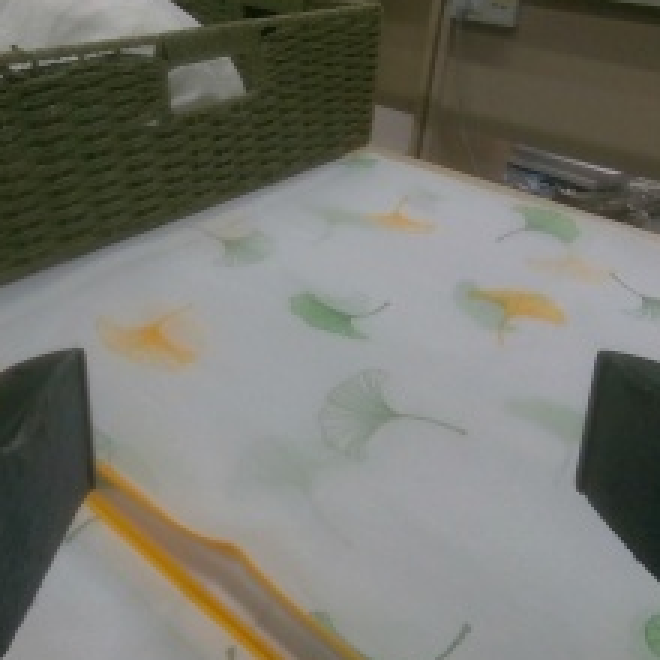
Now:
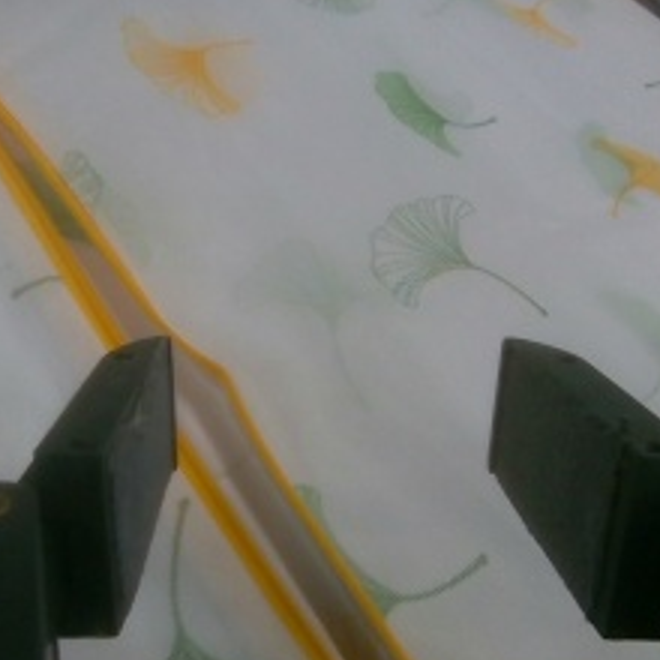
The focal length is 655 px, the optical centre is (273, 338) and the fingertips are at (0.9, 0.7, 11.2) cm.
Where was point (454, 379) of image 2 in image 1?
[413, 504]
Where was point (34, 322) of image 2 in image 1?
[88, 556]
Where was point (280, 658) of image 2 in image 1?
out of view
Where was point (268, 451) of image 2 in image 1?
[283, 595]
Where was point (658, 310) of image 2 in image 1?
[555, 403]
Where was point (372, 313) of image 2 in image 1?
[334, 473]
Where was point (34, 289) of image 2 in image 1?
[81, 532]
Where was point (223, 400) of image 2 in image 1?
[240, 570]
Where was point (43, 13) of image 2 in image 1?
[37, 334]
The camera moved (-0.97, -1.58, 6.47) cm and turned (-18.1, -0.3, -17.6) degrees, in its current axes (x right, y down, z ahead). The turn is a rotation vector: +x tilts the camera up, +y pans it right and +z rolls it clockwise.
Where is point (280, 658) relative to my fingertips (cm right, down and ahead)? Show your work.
In image 1: out of view, so can't triangulate
Estimated depth ~ 13.6 cm
Right of the camera = (x - centre x) * depth / focal length = (280 - 273) * 13.6 / 655 = 0.1 cm
Down from the camera = (y - centre y) * depth / focal length = (658 - 338) * 13.6 / 655 = 6.6 cm
Offset = (right, down, depth) - fingertips = (0.1, 6.6, 13.6) - (0.9, 0.7, 11.2) = (-0.8, 5.9, 2.4) cm
Would closing now pinch that exact spot? no
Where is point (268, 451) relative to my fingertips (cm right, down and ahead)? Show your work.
In image 1: (283, 595)
Lens distortion: small
Corrected for the turn = (283, 595) rotated by (18.1, 0.3, 17.6) degrees = (243, 371)
Shift in y = 371 - 451 = -80 px
Pixels from centre = 371 - 338 = 33 px
Depth = (focal length * move down - pixels from centre * move ahead) / shift = (655 * (-1.58) - 33 * 6.47) / (-80) = (-1034.9 - 213.51) / (-80) = -1248.41 / (-80) = 15.6 cm
Right of the camera = (x - centre x) * depth / focal length = (268 - 273) * 15.6 / 655 = -0.1 cm
Down from the camera = (y - centre y) * depth / focal length = (451 - 338) * 15.6 / 655 = 2.7 cm
Offset = (right, down, depth) - fingertips = (-0.1, 2.7, 15.6) - (0.9, 0.7, 11.2) = (-1.0, 2.0, 4.4) cm
Would closing now pinch that exact spot? no
